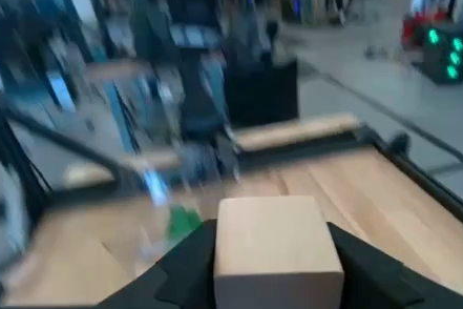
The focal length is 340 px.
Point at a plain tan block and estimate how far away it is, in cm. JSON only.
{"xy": [277, 267], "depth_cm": 7.9}
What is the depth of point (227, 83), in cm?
266.2
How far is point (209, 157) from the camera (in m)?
0.695
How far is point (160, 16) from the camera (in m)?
0.353
